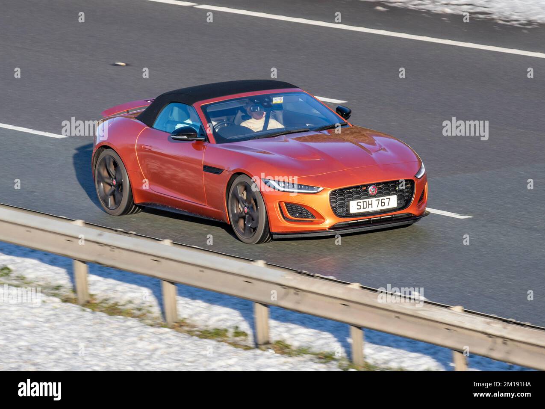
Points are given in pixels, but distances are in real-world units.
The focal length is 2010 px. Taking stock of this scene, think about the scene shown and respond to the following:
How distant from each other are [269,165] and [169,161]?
230cm

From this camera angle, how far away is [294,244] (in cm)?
1878

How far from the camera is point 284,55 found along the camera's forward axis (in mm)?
33437

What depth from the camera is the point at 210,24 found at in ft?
121

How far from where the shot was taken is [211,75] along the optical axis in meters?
31.5

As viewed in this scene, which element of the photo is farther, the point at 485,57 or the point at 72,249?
the point at 485,57

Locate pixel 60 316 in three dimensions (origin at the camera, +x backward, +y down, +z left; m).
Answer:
(-15.56, 0.87, 1.64)

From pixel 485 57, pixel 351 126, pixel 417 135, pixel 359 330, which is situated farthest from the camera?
pixel 485 57

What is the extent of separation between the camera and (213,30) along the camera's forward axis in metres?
36.2

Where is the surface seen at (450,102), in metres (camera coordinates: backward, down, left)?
(-28.76, -1.47, -2.55)

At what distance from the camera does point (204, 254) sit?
1456 centimetres

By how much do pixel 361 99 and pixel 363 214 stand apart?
37.1 ft

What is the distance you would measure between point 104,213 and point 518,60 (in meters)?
12.6

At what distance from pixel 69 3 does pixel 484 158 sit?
1778 cm

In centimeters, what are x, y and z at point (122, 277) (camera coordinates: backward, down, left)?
(-1747, 64, 130)

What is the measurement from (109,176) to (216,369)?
27.5ft

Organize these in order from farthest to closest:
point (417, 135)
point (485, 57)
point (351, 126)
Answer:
point (485, 57) > point (417, 135) > point (351, 126)

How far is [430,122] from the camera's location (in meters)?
27.1

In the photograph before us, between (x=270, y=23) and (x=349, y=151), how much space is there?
59.7 ft

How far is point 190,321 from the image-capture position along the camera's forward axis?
15.4 metres

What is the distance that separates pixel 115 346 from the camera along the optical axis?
46.8ft

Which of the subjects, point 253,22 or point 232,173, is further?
point 253,22
